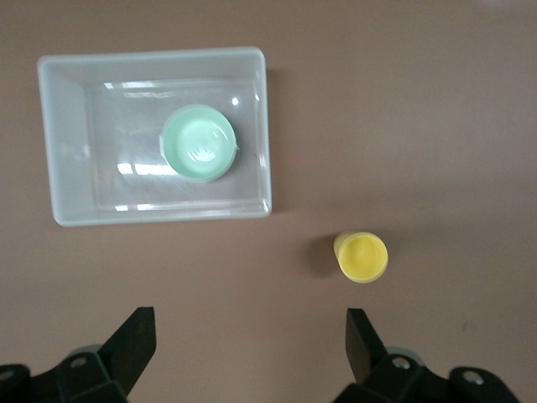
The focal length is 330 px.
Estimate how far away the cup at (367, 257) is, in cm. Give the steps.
True size ~ 7.9 cm
Edge pixels: (336, 257), (388, 257)
Size in the image = 388 - 336 = 52 px
Distance from the camera = focal length * true size / size in the image = 330 * 7.9 / 52 = 50.1 cm
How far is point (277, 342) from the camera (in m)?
0.600
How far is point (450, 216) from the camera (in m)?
0.589
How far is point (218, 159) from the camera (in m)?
0.569
